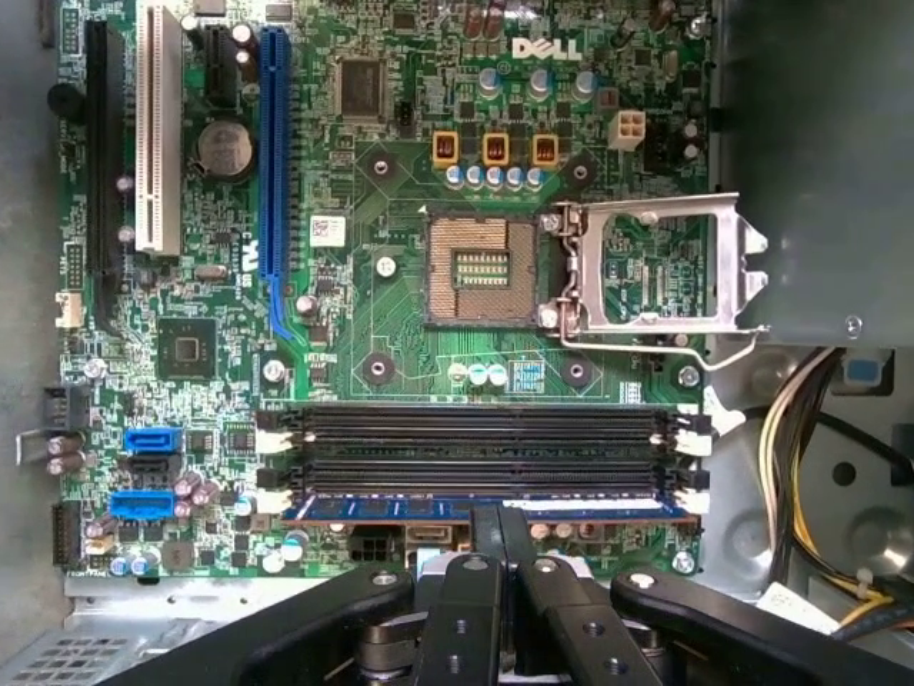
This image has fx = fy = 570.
(1) The open processor socket at (484,267): how wide in cm? Reply in plain English.
Solution: A gripper closing on the open processor socket at (484,267) needs an opening of about 4.0 centimetres.
(2) What's the 3D distance the ram at (372,505) to the open processor socket at (484,267) in cm? Reply in plain English.
Solution: In the real scene, the ram at (372,505) and the open processor socket at (484,267) are separated by 9.5 centimetres, point to point.
